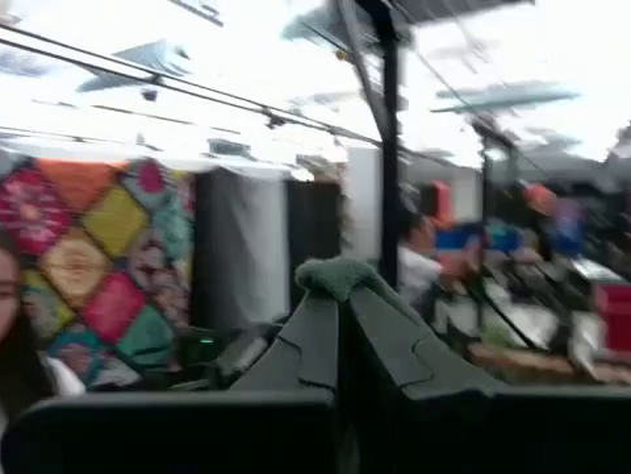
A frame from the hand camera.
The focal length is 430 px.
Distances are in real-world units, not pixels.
Prompt: Measure how far the spot at (79,32) and the spot at (53,77) are from each other.
Response: 3.0 ft

Prompt: i need the depth for the spot at (104,90)
Response: 10.5 ft

Prompt: Depth ordering question: the spot at (383,127) in front of the spot at (53,77) relative to the camera? Return a boolean.
Response: True

Prompt: depth of the spot at (324,183)
Response: 11.9 ft

Prompt: How far is the spot at (104,90) from the spot at (324,183)?
Response: 6.2 ft

